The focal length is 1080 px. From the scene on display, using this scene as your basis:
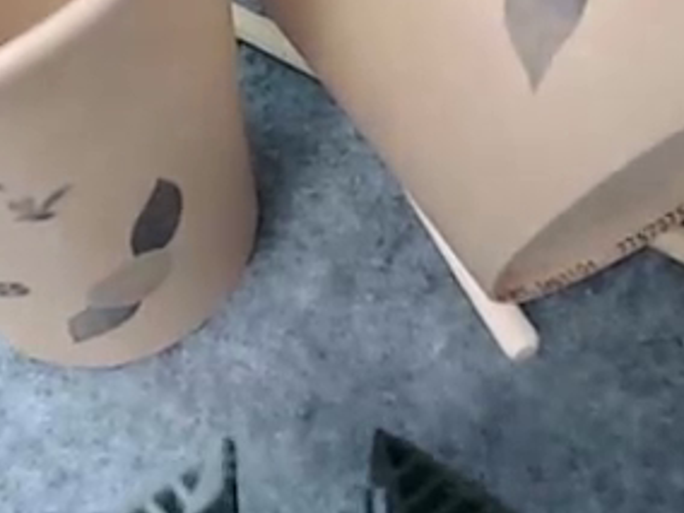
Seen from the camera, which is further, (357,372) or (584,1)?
(357,372)

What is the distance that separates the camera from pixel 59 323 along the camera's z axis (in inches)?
5.81

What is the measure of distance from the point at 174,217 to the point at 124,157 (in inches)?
0.82

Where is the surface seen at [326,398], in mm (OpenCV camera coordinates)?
(-2, 21, 163)

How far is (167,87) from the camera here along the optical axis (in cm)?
11.5

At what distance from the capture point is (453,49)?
0.410 feet

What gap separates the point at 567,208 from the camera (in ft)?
0.396

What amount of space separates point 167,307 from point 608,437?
2.61 inches

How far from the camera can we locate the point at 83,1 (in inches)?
3.72

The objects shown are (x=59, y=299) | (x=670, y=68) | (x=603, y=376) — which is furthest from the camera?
(x=603, y=376)

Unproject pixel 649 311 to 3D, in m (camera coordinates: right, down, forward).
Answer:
(0.046, 0.008, 0.164)

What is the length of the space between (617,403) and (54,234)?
8.4cm

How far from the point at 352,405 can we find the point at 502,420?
2.2cm

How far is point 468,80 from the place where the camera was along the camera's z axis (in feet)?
0.410

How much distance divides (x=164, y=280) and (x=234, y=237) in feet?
0.055

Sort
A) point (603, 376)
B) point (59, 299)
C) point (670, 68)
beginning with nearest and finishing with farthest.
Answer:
point (670, 68) < point (59, 299) < point (603, 376)

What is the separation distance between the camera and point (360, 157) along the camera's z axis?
0.589 feet

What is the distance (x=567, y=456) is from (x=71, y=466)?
73 mm

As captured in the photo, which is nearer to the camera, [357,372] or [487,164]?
[487,164]

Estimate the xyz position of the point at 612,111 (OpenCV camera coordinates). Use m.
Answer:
(0.029, -0.016, 0.119)

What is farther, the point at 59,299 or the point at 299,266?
the point at 299,266

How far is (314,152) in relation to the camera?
18.1 cm

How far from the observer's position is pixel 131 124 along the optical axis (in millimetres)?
114
